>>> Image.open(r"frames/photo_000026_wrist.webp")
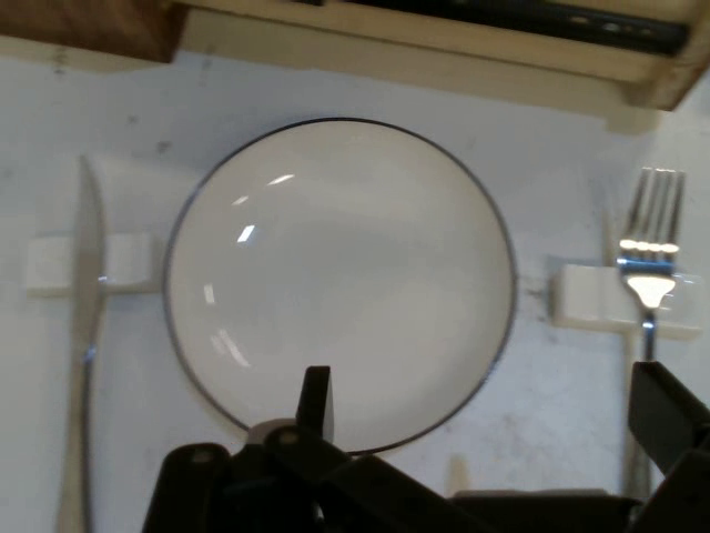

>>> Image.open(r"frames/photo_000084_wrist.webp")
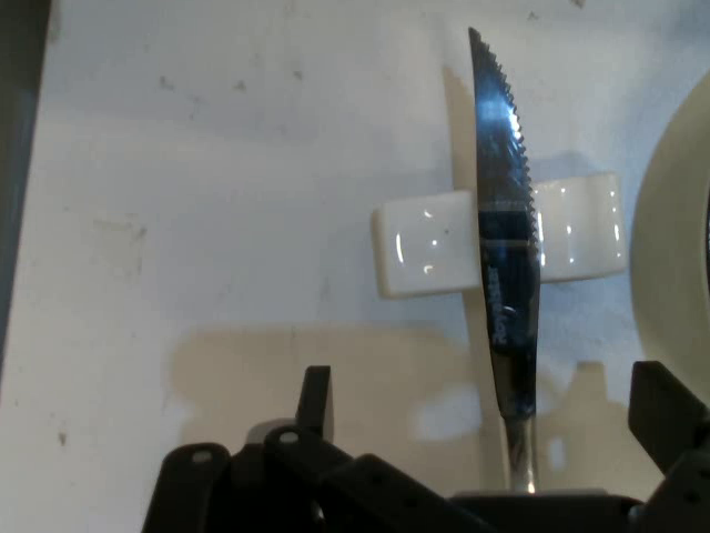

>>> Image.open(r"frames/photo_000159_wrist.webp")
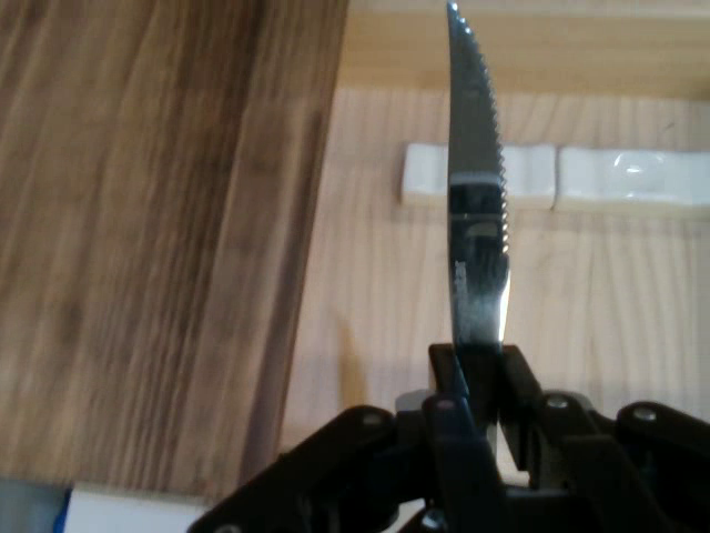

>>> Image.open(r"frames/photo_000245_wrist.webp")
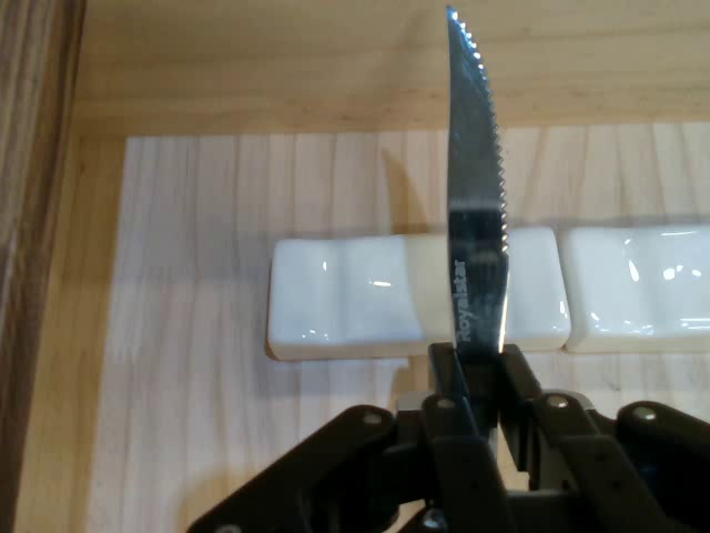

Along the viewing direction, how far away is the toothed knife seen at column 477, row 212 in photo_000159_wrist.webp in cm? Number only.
16.7
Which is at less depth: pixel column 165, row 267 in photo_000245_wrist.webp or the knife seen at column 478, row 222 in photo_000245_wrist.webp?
knife seen at column 478, row 222 in photo_000245_wrist.webp
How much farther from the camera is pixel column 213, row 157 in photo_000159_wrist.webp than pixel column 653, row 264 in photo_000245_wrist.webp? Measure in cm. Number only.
16.0
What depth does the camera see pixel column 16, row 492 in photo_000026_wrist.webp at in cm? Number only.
35.5
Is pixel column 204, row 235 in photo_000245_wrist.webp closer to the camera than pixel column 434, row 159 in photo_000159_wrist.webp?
Yes.
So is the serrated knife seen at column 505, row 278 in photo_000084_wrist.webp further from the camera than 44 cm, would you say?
No.
